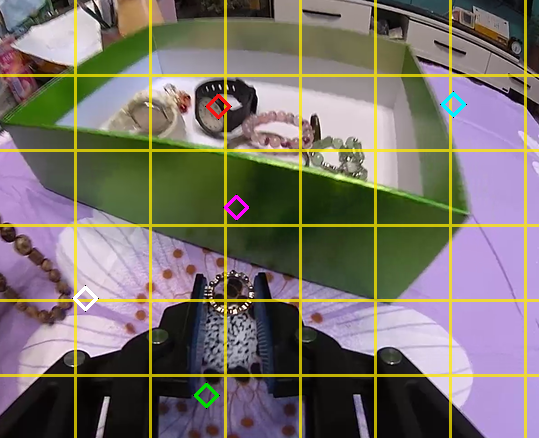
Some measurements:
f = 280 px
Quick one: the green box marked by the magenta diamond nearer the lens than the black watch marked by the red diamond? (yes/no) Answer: yes
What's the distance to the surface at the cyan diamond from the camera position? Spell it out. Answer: twenty-eight centimetres
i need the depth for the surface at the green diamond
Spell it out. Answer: eleven centimetres
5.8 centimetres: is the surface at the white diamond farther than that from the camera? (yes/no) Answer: yes
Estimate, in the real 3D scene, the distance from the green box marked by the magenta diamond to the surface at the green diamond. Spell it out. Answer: nine centimetres
